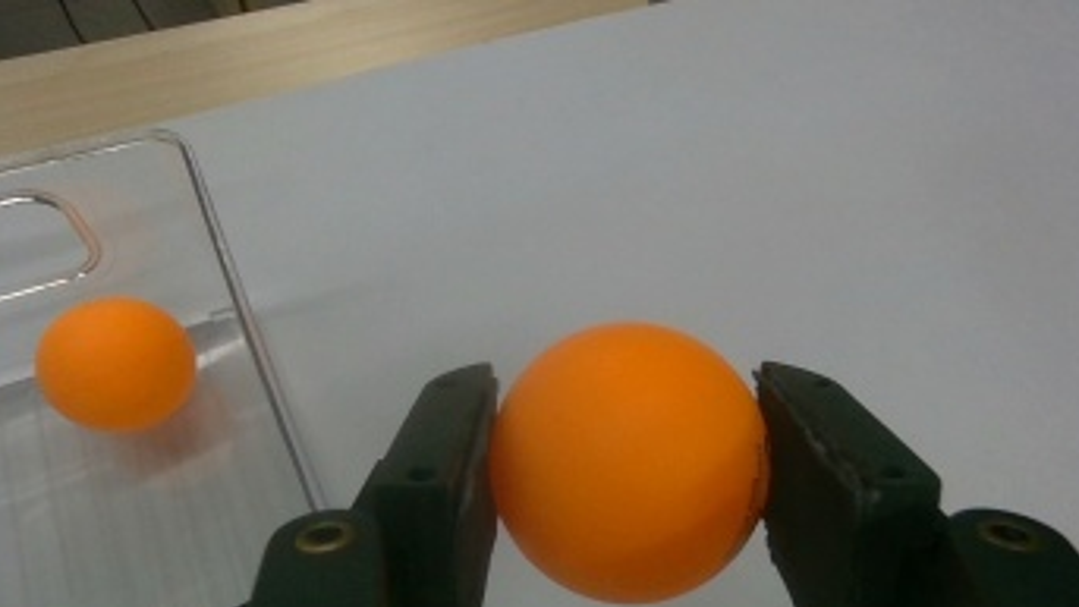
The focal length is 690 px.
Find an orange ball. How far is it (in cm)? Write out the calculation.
Position in the image: (117, 369)
Endpoints: (114, 300), (114, 429)
Span in pixels = 429 − 300 = 129 px
True span ≈ 3.7 cm
Distance from the camera = focal length × true span ÷ span in pixels = 690 × 3.7 ÷ 129 = 19.8 cm
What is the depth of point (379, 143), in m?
0.298
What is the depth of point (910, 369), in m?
0.266
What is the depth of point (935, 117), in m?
0.354
